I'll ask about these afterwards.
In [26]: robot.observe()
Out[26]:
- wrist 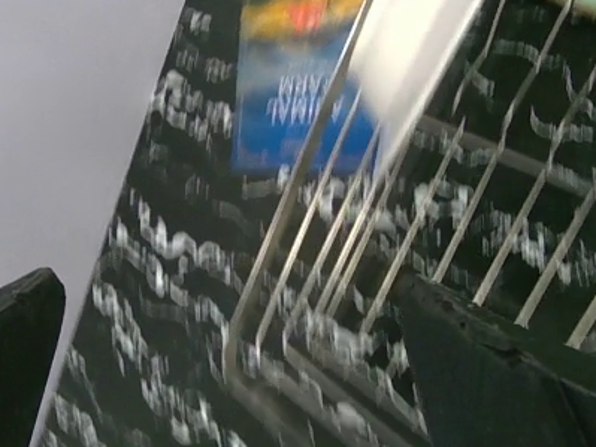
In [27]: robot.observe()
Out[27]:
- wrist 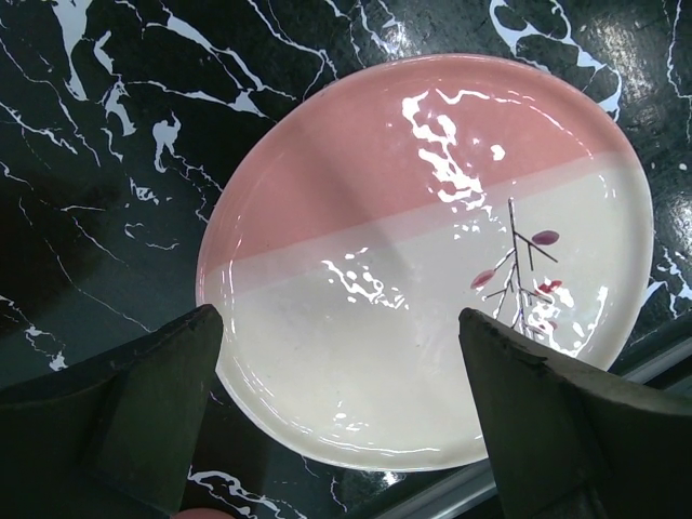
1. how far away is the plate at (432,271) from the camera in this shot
Approximately 19.3 centimeters
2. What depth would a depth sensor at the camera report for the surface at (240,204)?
Approximately 17.2 centimeters
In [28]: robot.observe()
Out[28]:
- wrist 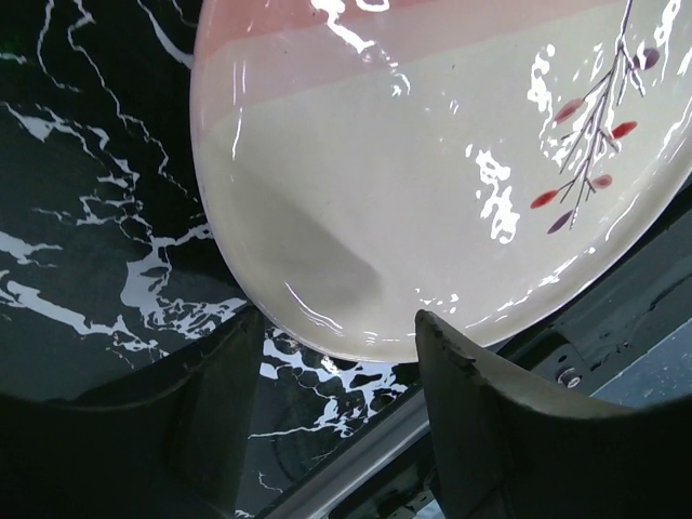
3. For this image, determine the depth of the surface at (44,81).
Approximately 10.0 centimeters
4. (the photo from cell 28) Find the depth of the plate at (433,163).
Approximately 14.2 centimeters
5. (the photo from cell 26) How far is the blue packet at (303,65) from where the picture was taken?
Approximately 49.1 centimeters
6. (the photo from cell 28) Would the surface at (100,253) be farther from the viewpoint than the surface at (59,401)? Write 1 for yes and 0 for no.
0
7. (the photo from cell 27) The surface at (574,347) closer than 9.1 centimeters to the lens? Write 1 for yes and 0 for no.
0
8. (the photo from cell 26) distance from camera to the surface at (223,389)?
Approximately 54.9 centimeters
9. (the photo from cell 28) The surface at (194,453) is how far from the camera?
Approximately 8.0 centimeters
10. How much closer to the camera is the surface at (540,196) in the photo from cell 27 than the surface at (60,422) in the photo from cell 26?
50.0 centimeters
